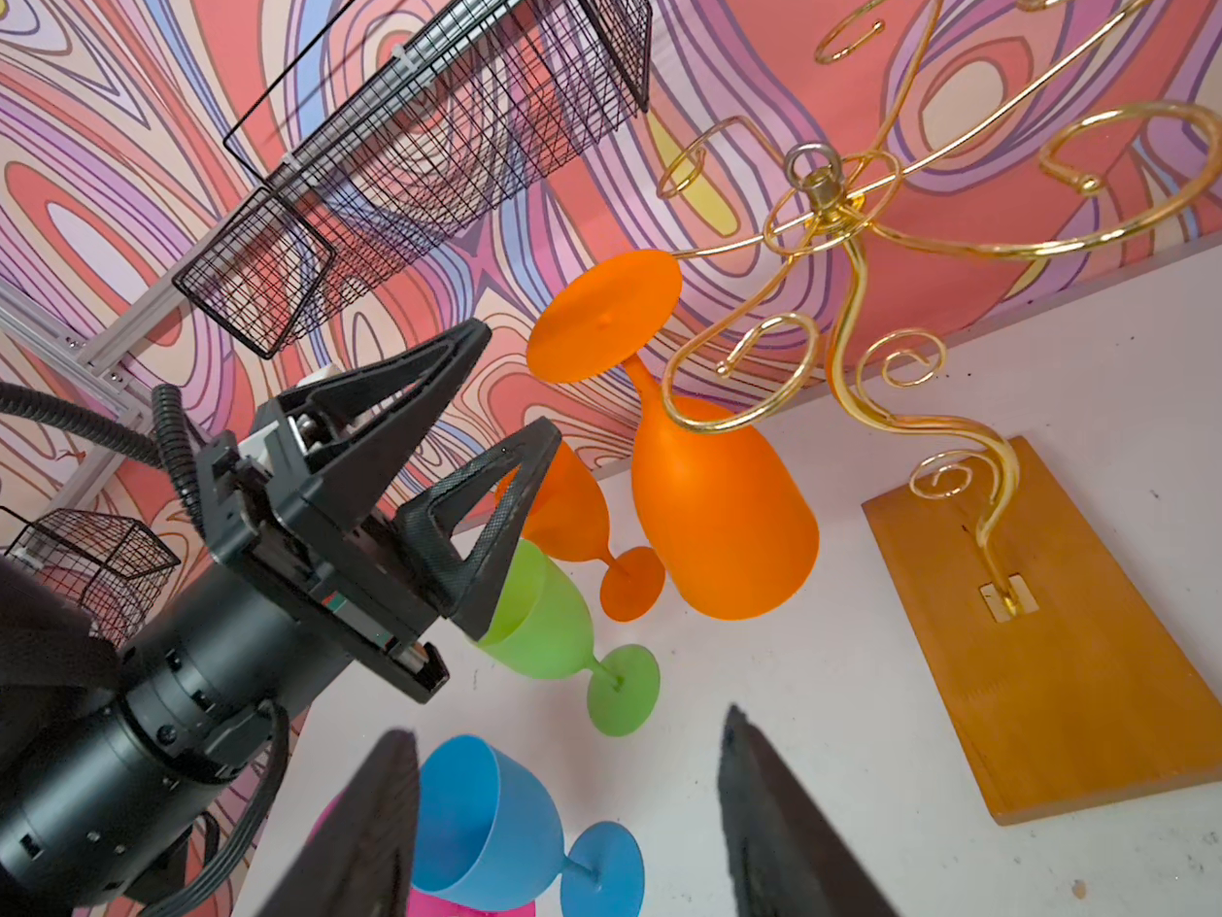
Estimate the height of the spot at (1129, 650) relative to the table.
20 mm
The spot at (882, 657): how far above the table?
0 mm
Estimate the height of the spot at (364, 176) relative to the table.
404 mm
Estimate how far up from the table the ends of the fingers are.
394 mm
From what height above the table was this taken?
471 mm
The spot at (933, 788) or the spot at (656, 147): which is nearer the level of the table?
The spot at (933, 788)
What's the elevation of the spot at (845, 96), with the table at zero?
227 mm
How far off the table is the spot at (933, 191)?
121 mm
